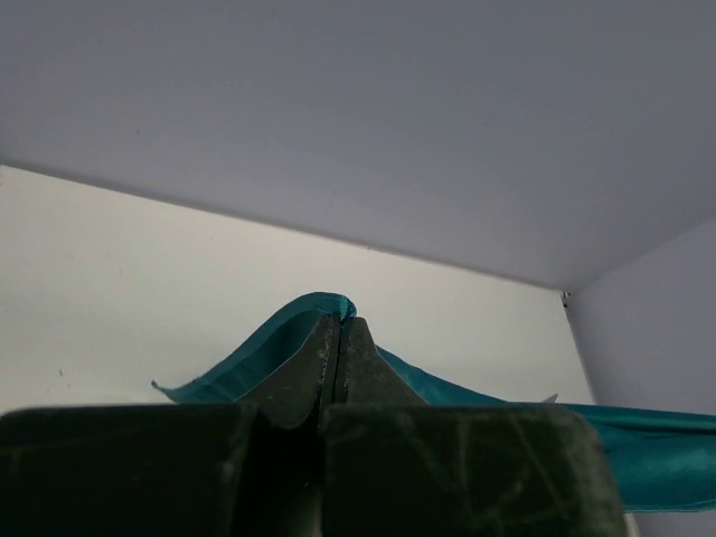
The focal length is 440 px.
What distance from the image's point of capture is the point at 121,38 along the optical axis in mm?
480

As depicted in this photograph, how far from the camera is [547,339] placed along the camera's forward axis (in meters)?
0.95

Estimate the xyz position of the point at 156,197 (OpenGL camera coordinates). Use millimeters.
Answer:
(-335, 126, -712)

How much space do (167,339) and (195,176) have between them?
25.1 centimetres

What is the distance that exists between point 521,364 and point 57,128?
0.88 metres

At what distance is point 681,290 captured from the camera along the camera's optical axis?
83.7 cm

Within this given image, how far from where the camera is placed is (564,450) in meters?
0.03

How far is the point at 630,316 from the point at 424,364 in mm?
487

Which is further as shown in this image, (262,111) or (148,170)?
(148,170)

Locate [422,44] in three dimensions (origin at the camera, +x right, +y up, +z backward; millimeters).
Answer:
(71, 266, -501)

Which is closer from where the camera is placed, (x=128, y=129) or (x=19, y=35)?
(x=19, y=35)

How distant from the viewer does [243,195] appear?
0.71m

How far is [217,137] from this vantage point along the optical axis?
0.61 meters

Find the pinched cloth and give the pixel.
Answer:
(324,304)

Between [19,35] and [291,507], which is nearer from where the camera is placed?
[291,507]

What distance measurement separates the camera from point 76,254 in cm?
60.6

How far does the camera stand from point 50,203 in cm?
62.6

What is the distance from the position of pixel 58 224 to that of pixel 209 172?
22.2 cm
